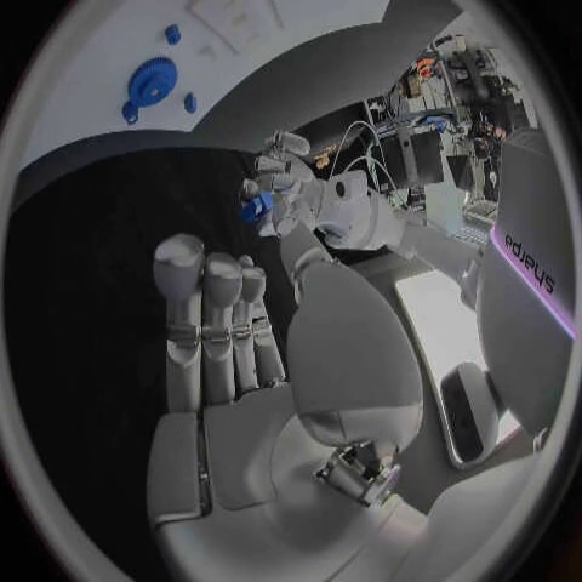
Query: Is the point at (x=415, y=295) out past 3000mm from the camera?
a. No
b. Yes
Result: a
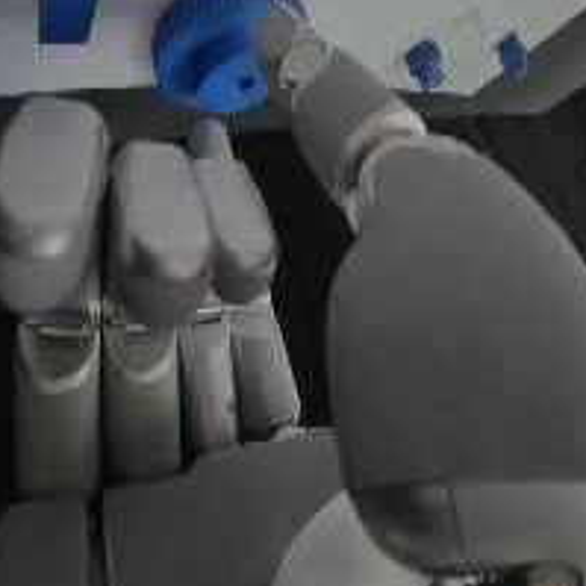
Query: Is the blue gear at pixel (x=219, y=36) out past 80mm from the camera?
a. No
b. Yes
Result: b
